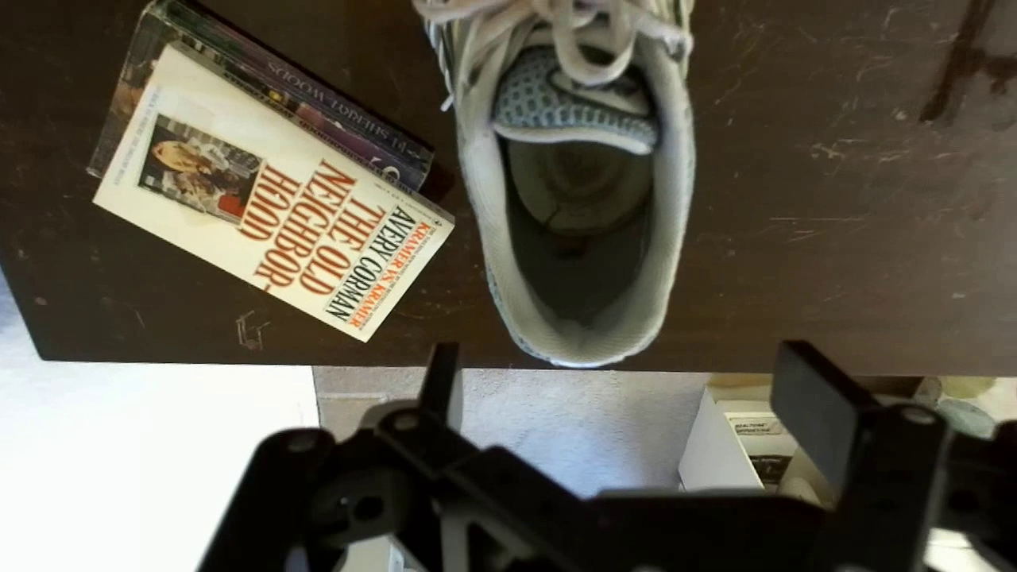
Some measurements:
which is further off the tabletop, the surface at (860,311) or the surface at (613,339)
the surface at (613,339)
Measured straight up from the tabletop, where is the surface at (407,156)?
approx. 0.8 inches
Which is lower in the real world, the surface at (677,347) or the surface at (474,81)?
the surface at (677,347)
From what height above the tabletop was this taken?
approx. 14.9 inches
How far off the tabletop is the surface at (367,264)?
approx. 1.9 inches
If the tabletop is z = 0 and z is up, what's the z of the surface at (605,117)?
approx. 8.7 inches
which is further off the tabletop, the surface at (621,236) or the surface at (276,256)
the surface at (621,236)
